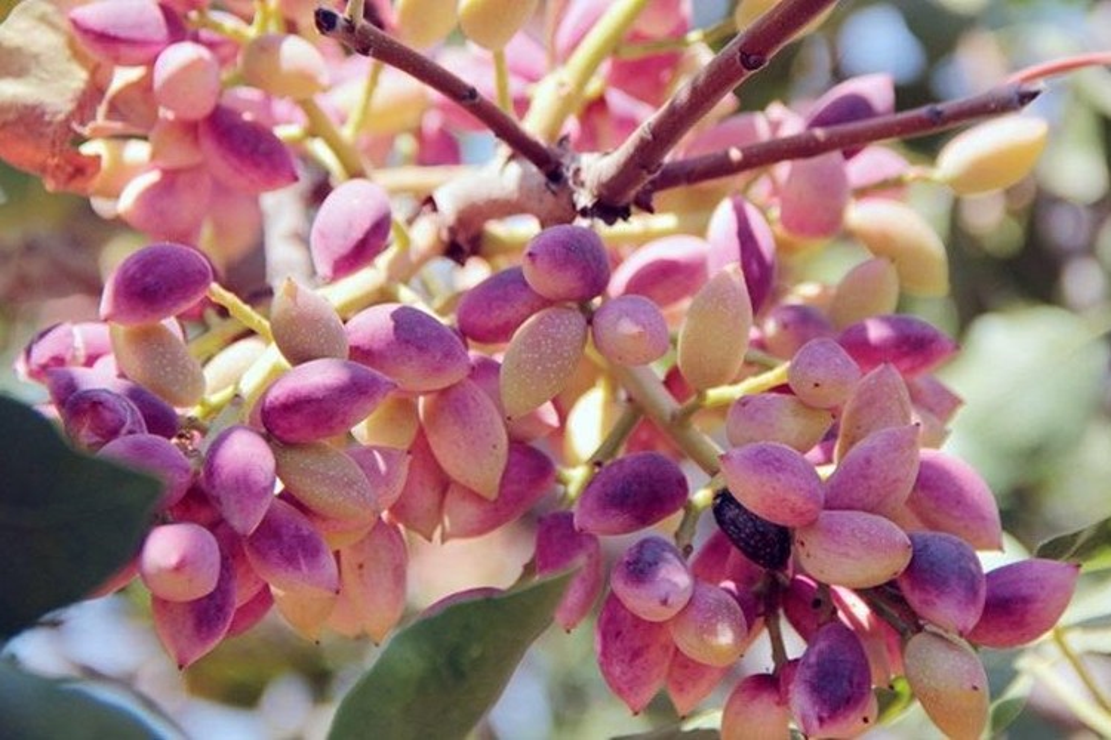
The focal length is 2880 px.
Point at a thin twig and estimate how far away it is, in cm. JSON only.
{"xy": [842, 136], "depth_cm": 49.2}
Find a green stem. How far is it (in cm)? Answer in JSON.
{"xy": [745, 387], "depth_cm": 48.3}
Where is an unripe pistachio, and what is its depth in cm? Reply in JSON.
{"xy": [322, 400], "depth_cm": 43.7}
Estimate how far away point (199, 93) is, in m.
0.498
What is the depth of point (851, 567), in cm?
43.9
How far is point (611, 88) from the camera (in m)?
0.567
